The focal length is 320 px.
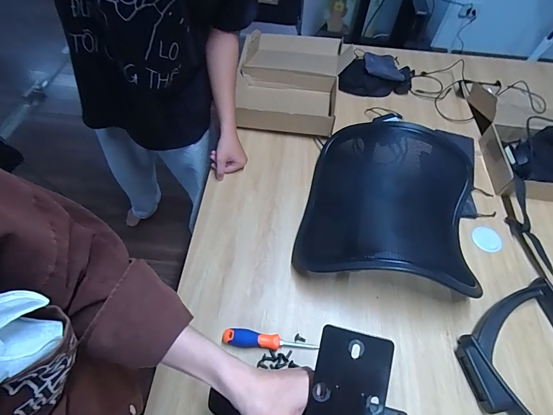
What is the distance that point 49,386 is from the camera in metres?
0.277

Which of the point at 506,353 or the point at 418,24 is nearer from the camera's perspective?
the point at 506,353

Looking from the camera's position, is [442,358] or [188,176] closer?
[442,358]

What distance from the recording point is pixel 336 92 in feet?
3.388

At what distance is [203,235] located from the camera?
0.780 metres

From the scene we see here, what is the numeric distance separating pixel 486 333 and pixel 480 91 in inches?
32.16

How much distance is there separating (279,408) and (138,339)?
0.163 meters

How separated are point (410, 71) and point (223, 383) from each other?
1.152 meters

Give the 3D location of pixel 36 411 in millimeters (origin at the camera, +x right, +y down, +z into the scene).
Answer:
(-204, 174, 274)

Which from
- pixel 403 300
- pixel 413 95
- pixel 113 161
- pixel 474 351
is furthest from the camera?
pixel 113 161

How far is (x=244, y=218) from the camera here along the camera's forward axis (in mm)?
801

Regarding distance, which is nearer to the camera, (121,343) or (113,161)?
(121,343)

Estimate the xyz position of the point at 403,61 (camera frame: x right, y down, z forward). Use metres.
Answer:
(0.483, -0.557, 1.226)

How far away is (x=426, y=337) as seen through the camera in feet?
2.136

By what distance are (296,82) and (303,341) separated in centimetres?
80.0

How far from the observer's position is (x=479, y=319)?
26.39 inches

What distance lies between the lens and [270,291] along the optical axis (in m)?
0.699

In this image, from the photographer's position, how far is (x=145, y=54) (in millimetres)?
671

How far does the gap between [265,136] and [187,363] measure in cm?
72.0

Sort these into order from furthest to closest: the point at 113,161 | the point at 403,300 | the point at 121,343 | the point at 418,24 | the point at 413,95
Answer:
the point at 418,24, the point at 113,161, the point at 413,95, the point at 403,300, the point at 121,343

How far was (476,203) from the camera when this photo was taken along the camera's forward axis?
0.844 metres

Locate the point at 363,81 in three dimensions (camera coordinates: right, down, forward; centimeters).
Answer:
(29.1, -41.9, 107.3)

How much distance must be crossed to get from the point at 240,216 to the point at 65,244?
1.665 feet
